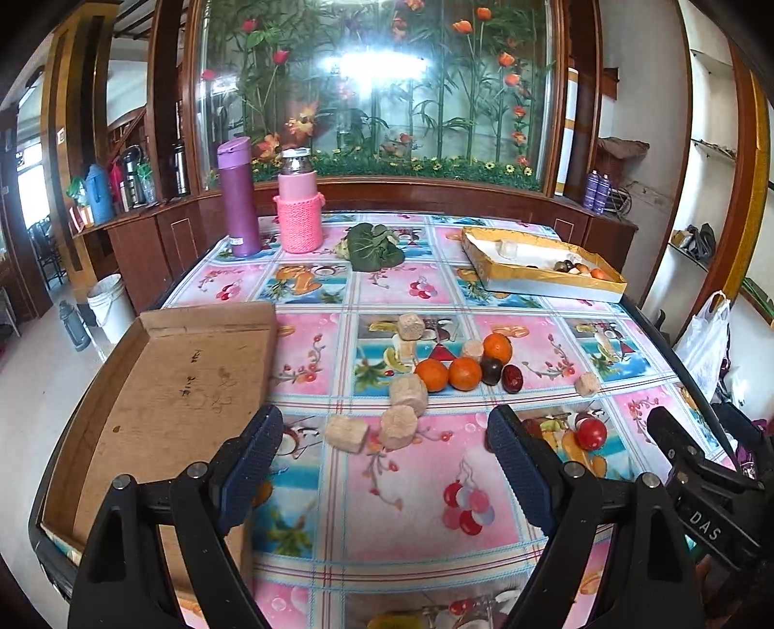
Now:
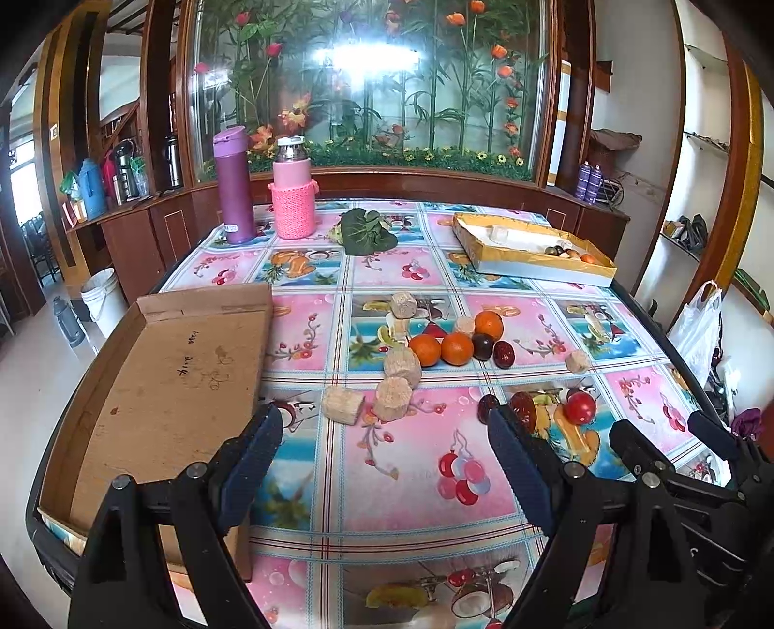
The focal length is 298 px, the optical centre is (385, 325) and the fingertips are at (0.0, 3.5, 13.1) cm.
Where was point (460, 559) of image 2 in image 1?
[462, 588]
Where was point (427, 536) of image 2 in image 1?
[430, 566]
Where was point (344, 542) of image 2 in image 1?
[346, 571]
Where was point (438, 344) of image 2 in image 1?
[445, 369]
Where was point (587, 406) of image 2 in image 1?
[598, 432]
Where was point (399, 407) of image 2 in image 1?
[404, 437]
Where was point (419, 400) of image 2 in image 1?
[426, 427]
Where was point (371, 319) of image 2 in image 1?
[377, 341]
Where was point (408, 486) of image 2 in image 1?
[412, 516]
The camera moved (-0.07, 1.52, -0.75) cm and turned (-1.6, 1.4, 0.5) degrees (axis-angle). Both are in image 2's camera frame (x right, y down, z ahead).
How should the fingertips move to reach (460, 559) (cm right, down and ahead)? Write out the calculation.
Match in image 1: (462, 588)
Lens distortion: too large to triangulate
Estimated depth ≈ 14.4 cm
Right of the camera ≈ 4.8 cm
Down from the camera ≈ 15.1 cm
From the fingertips = (right, down, depth) − fingertips = (4.8, 15.1, 14.4) − (0.0, 3.5, 13.1) = (4.8, 11.6, 1.3) cm
Between the fingers? no
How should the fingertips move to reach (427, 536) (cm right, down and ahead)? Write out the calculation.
Match in image 1: (430, 566)
Lens distortion: too large to triangulate
Estimated depth ≈ 16.0 cm
Right of the camera ≈ 2.8 cm
Down from the camera ≈ 14.0 cm
From the fingertips = (right, down, depth) − fingertips = (2.8, 14.0, 16.0) − (0.0, 3.5, 13.1) = (2.8, 10.5, 2.9) cm
Between the fingers? no
